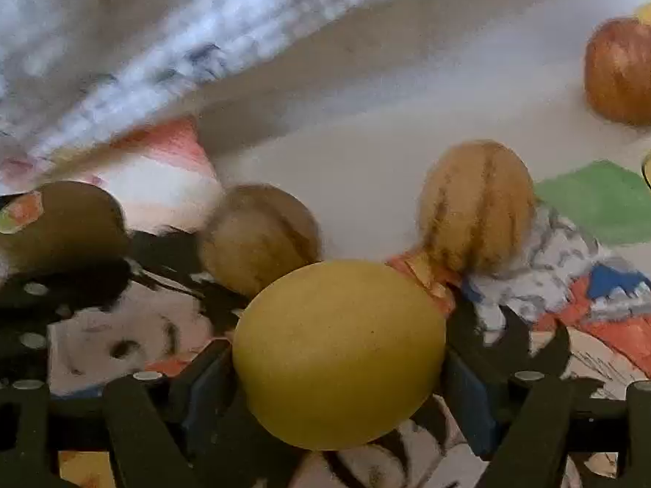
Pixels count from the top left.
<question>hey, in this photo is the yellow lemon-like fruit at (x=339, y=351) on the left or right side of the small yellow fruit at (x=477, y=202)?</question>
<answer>Left.</answer>
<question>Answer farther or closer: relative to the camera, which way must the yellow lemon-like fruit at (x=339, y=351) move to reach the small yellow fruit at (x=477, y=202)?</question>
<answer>Farther.</answer>
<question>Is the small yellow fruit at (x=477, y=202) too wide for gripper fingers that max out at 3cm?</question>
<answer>Yes.</answer>
